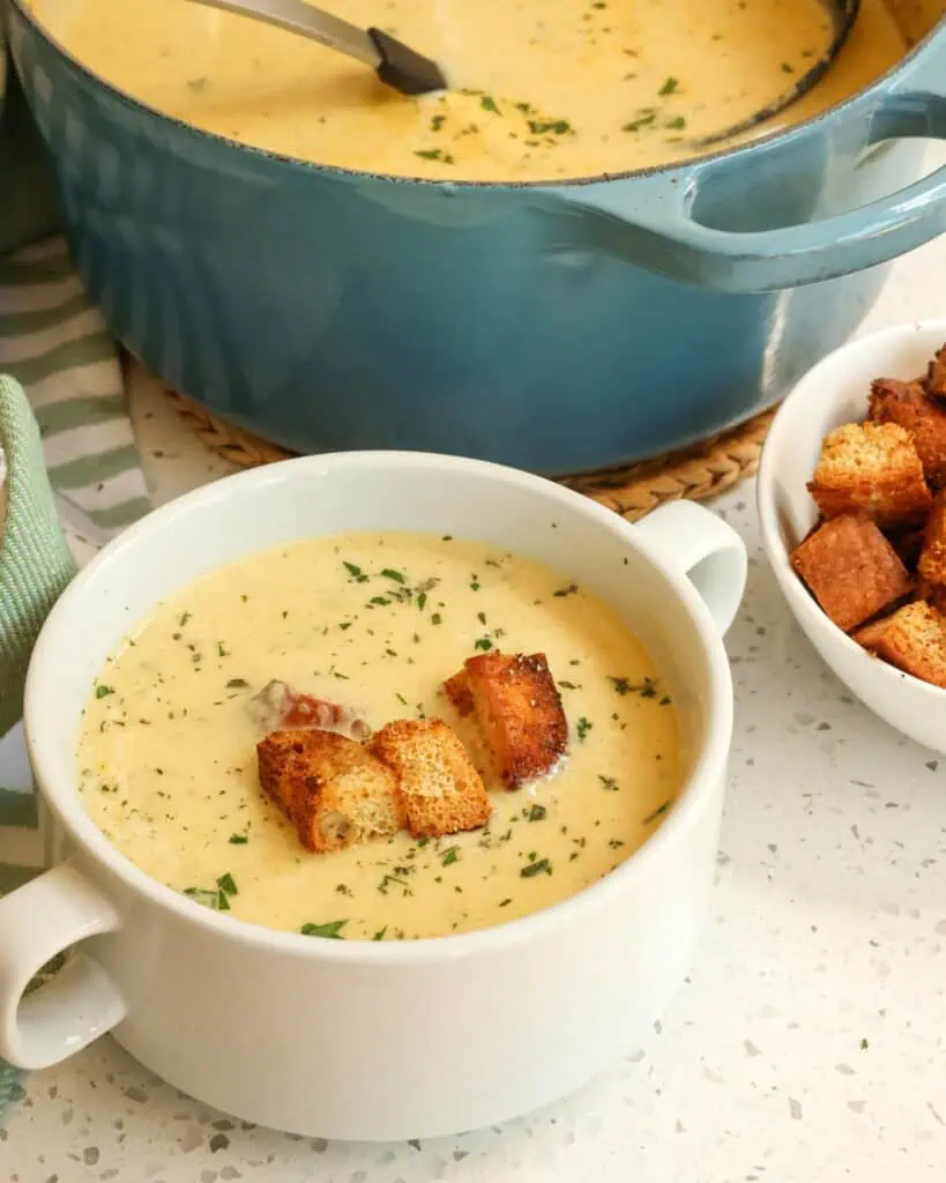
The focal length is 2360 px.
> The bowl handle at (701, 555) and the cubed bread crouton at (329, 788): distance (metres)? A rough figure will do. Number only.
0.09
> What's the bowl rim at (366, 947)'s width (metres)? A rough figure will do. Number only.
0.12
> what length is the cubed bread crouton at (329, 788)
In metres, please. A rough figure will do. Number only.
0.03
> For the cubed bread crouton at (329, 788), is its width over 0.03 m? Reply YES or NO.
NO
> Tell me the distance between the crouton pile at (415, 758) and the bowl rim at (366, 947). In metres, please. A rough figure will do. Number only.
0.05
